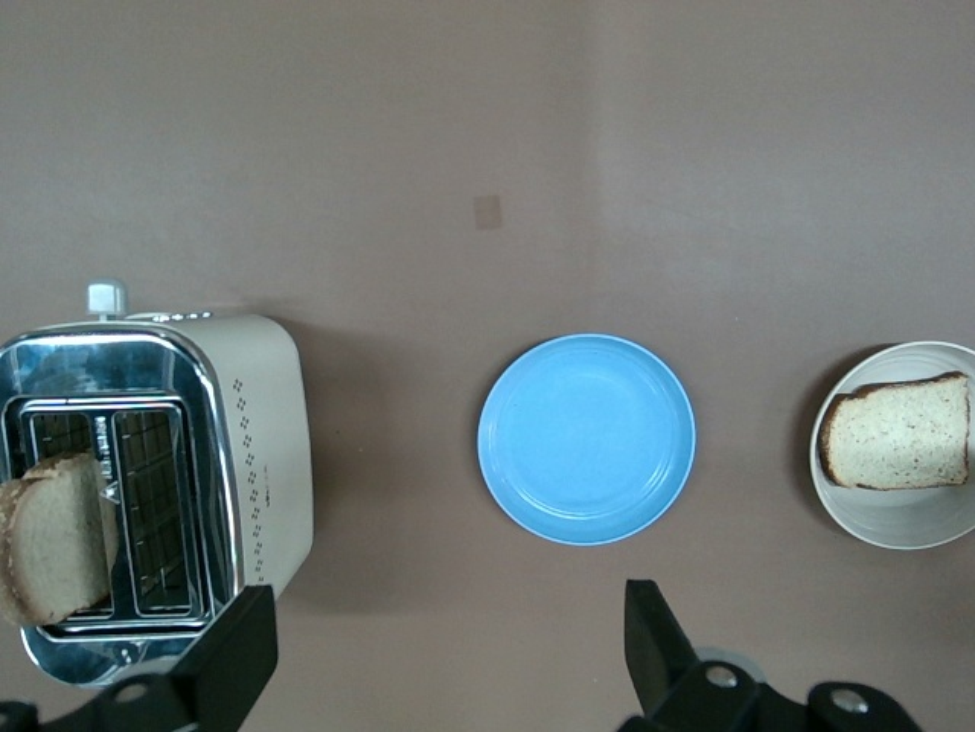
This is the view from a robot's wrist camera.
- Gripper-view vertical move to the toaster: Up
- lateral correction for the blue plate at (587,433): Right
- forward gap from fingertips along the tool axis to the blue plate: 0.387 m
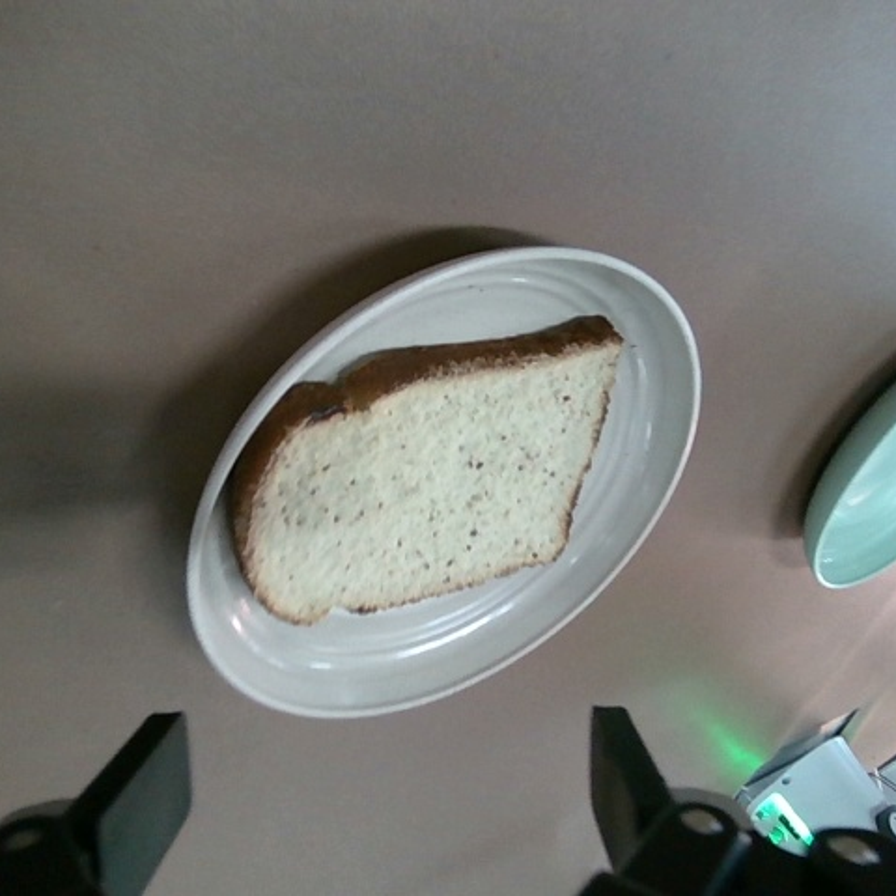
- Gripper-view vertical move to the bread slice: Up
- lateral correction for the plate at (350,663): Left
- forward gap from fingertips along the tool axis to the plate at (350,663): 0.122 m
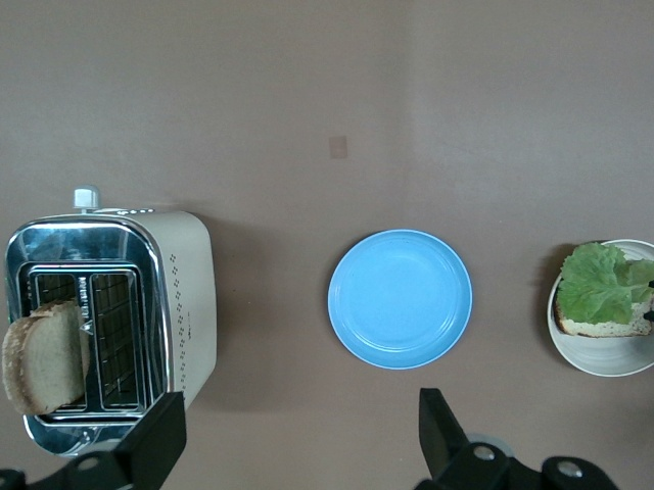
- Gripper-view vertical move to the toaster: Up
- lateral correction for the toaster: Left
- forward gap from fingertips along the tool axis to the toaster: 0.213 m
